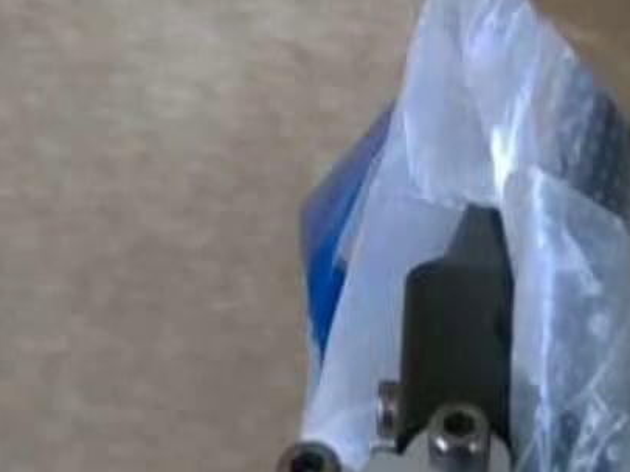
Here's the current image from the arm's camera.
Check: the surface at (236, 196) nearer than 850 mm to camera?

Yes

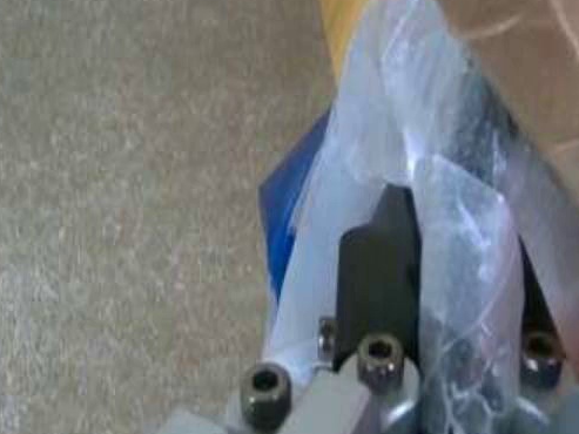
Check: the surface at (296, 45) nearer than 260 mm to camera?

No

